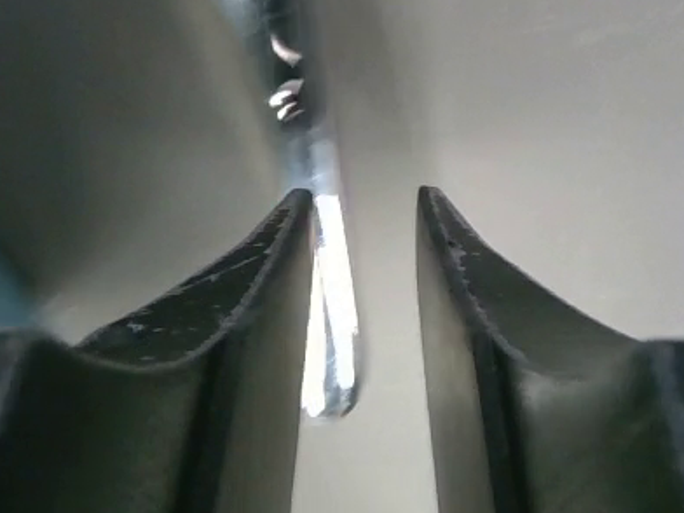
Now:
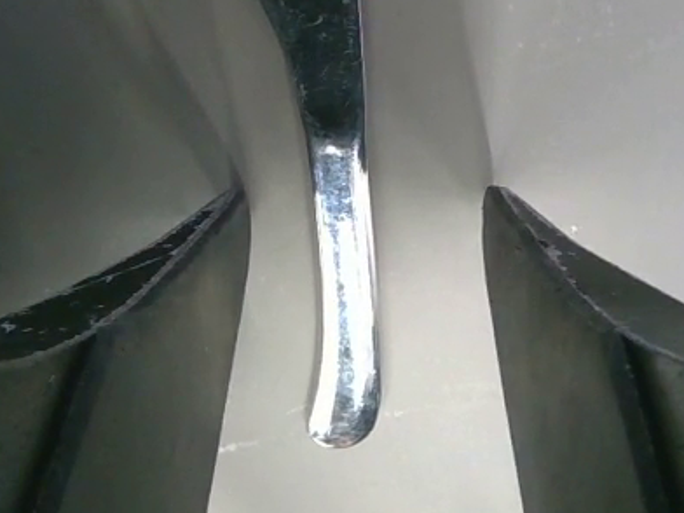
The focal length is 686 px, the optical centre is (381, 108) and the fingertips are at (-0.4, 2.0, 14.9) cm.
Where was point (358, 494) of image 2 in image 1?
[345, 469]
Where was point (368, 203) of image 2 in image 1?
[339, 187]
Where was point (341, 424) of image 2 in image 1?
[330, 400]
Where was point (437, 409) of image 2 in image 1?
[408, 384]
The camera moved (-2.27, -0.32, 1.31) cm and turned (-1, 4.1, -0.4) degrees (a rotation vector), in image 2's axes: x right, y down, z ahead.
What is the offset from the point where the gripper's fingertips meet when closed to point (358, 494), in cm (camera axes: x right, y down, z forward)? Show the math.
Same point in image 1: (345, 469)
Lens distortion: small
Corrected for the turn = (345, 469) rotated by (1, -4.1, 0.4) degrees = (294, 456)
Parallax in x = 294 - 358 = -64 px
Pixels from centre = 294 - 381 = -87 px
Depth = (focal length * move right - pixels from centre * move ahead) / parallax = (686 * (-2.27) - (-87) * 1.31) / (-64) = (-1557.22 - (-113.97)) / (-64) = -1443.25 / (-64) = 22.6 cm
Right of the camera = (x - centre x) * depth / focal length = (358 - 381) * 22.6 / 686 = -0.8 cm
Down from the camera = (y - centre y) * depth / focal length = (494 - 108) * 22.6 / 686 = 12.7 cm
Offset = (right, down, depth) - fingertips = (-0.8, 12.7, 22.6) - (-0.4, 2.0, 14.9) = (-0.4, 10.7, 7.7) cm
Between the fingers? no
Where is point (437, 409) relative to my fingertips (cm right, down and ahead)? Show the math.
Same point in image 1: (408, 384)
Lens distortion: small
Corrected for the turn = (408, 384) rotated by (1, -4.1, 0.4) degrees = (357, 370)
Parallax in x = 357 - 437 = -80 px
Pixels from centre = 357 - 381 = -24 px
Depth = (focal length * move right - pixels from centre * move ahead) / parallax = (686 * (-2.27) - (-24) * 1.31) / (-80) = (-1557.22 - (-31.44)) / (-80) = -1525.78 / (-80) = 19.1 cm
Right of the camera = (x - centre x) * depth / focal length = (437 - 381) * 19.1 / 686 = 1.6 cm
Down from the camera = (y - centre y) * depth / focal length = (409 - 108) * 19.1 / 686 = 8.4 cm
Offset = (right, down, depth) - fingertips = (1.6, 8.4, 19.1) - (-0.4, 2.0, 14.9) = (2.0, 6.4, 4.2) cm
Between the fingers? no
